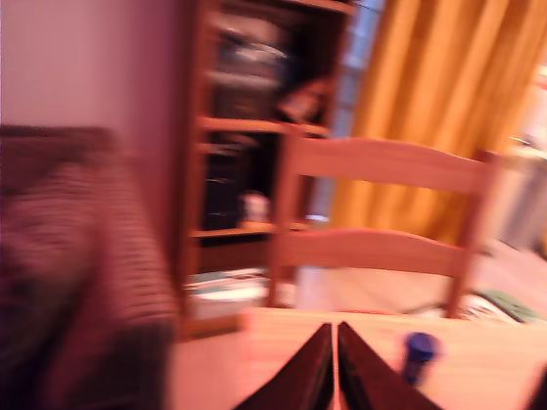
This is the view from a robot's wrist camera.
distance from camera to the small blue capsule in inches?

15.4 inches

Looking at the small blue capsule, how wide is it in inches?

1.0 inches

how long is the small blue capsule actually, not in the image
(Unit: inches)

1.9 inches

